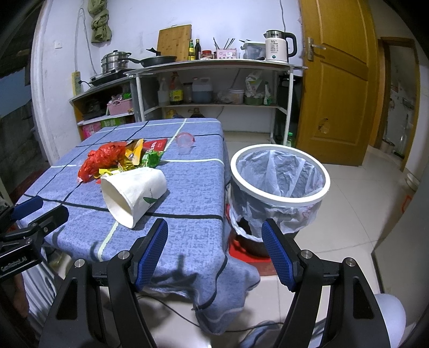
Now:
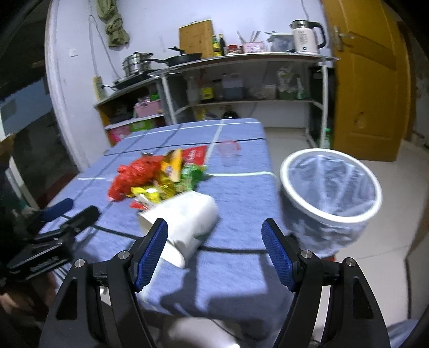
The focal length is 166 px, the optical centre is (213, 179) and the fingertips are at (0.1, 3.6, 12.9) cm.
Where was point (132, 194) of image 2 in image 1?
[98, 175]
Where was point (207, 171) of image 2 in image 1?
[164, 158]
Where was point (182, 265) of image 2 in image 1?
[133, 226]
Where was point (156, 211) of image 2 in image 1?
[114, 177]
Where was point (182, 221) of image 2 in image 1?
[134, 184]
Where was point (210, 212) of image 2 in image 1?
[159, 181]
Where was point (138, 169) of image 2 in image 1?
[105, 151]
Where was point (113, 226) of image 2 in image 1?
[79, 202]
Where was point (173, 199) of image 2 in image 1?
[129, 171]
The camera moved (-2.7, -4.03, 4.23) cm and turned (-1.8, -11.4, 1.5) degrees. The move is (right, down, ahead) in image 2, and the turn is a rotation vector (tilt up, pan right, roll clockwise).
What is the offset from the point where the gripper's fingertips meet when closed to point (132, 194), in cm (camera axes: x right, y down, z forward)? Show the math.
In image 1: (98, 175)
Lens distortion: too large to triangulate
Estimated depth ≈ 29.0 cm
Right of the camera ≈ -15.6 cm
Down from the camera ≈ 2.8 cm
From the fingertips = (right, down, depth) - fingertips = (-15.6, 2.8, 29.0) - (0.1, 3.6, 12.9) = (-15.7, -0.8, 16.1) cm
Between the fingers? no
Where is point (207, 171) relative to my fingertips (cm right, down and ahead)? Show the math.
In image 1: (164, 158)
Lens distortion: small
Without the rotation = (164, 158) rotated by (1.8, 11.4, -1.5) degrees = (198, 154)
Shift in y = 154 - 171 = -17 px
Pixels from centre = 154 - 179 = -25 px
Depth = (focal length · move down - pixels from centre · move ahead) / shift = (166 · (-4.03) - (-25) · 4.23) / (-17) = (-668.98 - (-105.75)) / (-17) = -563.23 / (-17) = 33.1 cm
Right of the camera ≈ -1.3 cm
Down from the camera ≈ -1.8 cm
From the fingertips = (right, down, depth) - fingertips = (-1.3, -1.8, 33.1) - (0.1, 3.6, 12.9) = (-1.4, -5.4, 20.2) cm
Between the fingers? no
